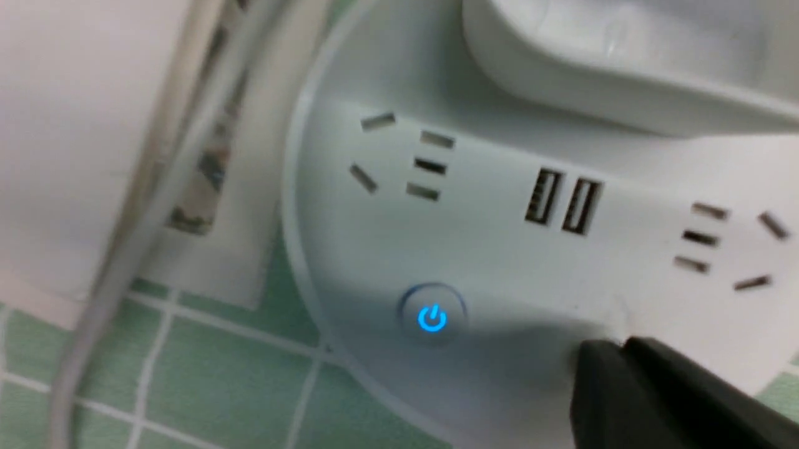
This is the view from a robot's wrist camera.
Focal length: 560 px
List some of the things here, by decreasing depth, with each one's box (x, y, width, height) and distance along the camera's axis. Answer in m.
1. gray cable: [48, 0, 240, 449]; 0.135 m
2. white round power strip: [283, 0, 516, 448]; 0.133 m

